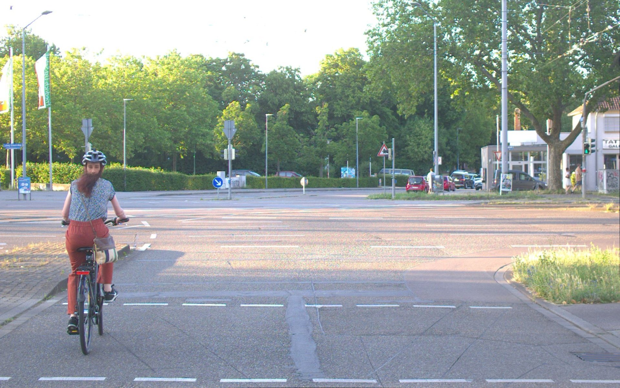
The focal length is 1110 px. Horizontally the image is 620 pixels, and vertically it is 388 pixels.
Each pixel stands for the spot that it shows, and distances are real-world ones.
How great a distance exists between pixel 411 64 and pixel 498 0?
6332 millimetres

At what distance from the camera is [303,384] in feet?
27.5

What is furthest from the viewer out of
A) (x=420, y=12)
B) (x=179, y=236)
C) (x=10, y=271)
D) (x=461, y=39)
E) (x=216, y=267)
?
(x=420, y=12)

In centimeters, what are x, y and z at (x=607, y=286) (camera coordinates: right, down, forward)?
(384, 123, 1419)

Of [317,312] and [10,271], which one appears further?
[10,271]

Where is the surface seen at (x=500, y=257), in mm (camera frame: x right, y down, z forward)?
(3520, 1226, 20282)

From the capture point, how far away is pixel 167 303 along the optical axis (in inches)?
521

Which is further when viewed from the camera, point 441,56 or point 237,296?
point 441,56

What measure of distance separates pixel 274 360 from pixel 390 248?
42.1 feet

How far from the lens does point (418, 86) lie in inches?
2754

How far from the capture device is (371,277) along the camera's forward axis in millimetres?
16499

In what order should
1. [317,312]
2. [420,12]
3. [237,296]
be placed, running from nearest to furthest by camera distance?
1. [317,312]
2. [237,296]
3. [420,12]

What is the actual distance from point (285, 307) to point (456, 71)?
5859cm

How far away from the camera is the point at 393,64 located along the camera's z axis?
217ft

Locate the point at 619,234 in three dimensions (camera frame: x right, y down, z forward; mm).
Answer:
(7164, 1007, 25450)

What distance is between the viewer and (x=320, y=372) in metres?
9.00

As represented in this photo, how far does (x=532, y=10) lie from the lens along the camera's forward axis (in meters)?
68.3

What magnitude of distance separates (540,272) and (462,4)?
47348 mm

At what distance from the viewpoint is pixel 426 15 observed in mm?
63388

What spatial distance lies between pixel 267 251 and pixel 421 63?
42780mm

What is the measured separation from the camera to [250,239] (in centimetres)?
2385

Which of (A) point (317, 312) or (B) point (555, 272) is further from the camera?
(B) point (555, 272)

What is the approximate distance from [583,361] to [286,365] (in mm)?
2688
